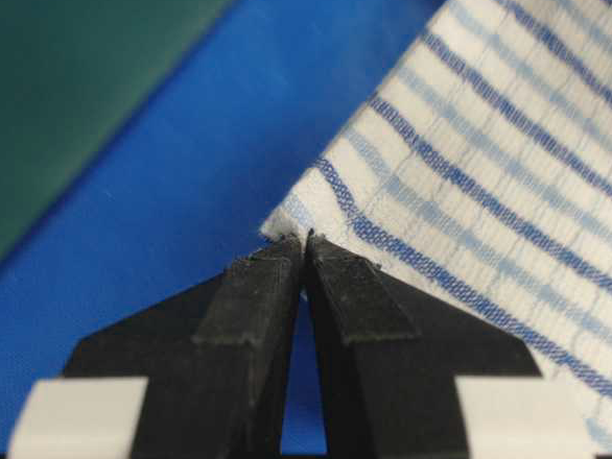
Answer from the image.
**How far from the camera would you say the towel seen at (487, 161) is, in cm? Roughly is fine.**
21 centimeters

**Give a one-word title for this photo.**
Gripper

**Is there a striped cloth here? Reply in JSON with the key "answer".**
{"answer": "yes"}

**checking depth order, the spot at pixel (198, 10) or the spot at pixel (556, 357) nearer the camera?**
the spot at pixel (556, 357)

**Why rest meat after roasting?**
To help it keep its juices

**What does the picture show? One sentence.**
A black two-fingered gripper is at the corner of a white cloth with blue stripes, over a blue surface with something green at the upper left.

